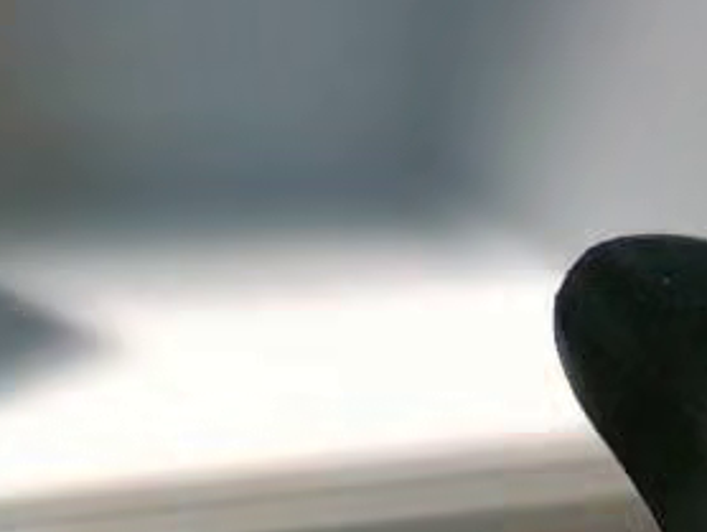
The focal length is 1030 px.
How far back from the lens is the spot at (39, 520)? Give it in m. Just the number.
0.217

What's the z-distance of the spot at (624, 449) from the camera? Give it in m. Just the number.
0.101

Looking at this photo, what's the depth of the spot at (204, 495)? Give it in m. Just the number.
0.231

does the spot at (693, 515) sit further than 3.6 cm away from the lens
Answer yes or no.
Yes.

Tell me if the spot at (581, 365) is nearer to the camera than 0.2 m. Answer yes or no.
Yes.

